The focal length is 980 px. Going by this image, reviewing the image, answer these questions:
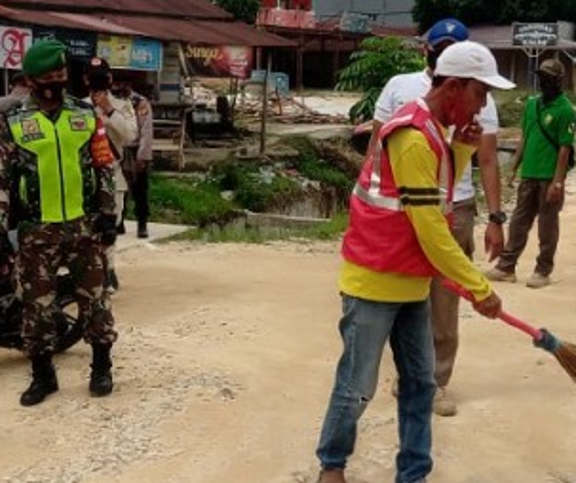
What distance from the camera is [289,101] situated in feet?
92.6

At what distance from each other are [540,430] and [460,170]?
129 centimetres

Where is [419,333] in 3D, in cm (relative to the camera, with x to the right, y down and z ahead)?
(45, 32, 343)

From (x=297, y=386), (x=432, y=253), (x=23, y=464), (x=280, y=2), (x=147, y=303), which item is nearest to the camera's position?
(x=432, y=253)

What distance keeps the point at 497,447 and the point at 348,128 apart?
1924 centimetres

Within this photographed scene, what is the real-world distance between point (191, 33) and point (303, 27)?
60.1ft

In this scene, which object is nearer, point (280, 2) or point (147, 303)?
point (147, 303)

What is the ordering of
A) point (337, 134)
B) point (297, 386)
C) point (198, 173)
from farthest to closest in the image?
point (337, 134)
point (198, 173)
point (297, 386)

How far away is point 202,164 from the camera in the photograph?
52.5 ft

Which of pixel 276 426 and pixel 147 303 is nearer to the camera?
pixel 276 426

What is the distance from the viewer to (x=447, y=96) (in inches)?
127

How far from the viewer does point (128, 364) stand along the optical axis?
16.4 ft

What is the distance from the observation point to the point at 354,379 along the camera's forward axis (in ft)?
11.0

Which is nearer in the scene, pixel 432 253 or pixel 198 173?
pixel 432 253

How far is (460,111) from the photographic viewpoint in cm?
325

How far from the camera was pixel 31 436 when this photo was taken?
405cm

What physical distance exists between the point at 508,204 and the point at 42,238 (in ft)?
32.3

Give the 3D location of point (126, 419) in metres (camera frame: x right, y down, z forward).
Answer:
(-0.70, 0.76, 4.25)

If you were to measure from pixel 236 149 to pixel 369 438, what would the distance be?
577 inches

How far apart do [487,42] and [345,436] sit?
120 feet

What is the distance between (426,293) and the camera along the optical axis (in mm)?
3380

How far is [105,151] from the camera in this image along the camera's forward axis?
14.5 feet

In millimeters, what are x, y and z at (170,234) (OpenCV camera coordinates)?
(-1101, -63, 9158)
